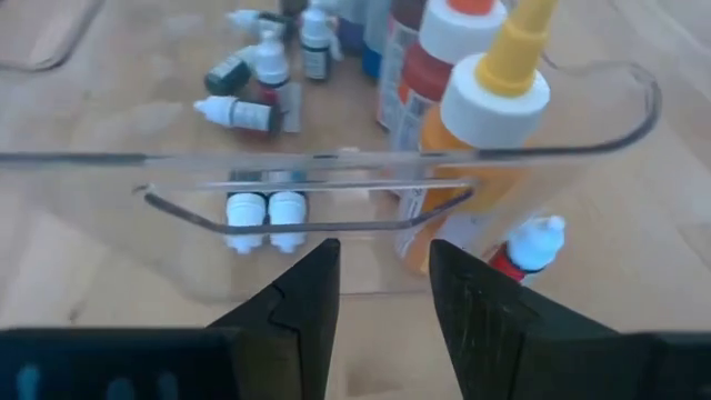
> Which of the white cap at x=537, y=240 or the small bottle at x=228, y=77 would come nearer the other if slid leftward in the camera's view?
The white cap.
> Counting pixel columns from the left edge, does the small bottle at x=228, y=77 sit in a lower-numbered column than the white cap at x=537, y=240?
Yes.
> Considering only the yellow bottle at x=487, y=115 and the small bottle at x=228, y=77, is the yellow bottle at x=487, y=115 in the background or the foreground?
The foreground.
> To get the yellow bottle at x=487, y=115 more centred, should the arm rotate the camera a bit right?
Yes.
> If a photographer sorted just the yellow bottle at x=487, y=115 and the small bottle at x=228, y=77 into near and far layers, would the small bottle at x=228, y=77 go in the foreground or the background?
The background.
